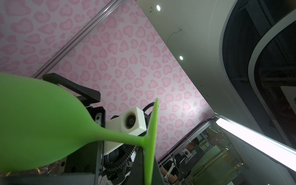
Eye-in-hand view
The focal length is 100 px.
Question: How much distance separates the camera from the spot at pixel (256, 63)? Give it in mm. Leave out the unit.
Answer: 1453

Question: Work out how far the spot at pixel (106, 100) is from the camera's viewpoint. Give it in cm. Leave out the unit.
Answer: 76.2

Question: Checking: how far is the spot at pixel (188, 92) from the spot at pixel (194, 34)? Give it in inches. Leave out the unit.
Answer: 70.2

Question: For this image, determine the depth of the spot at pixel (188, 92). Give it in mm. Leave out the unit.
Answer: 796

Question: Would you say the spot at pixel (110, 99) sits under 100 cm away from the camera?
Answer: yep

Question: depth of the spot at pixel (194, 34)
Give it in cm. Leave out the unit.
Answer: 206.1

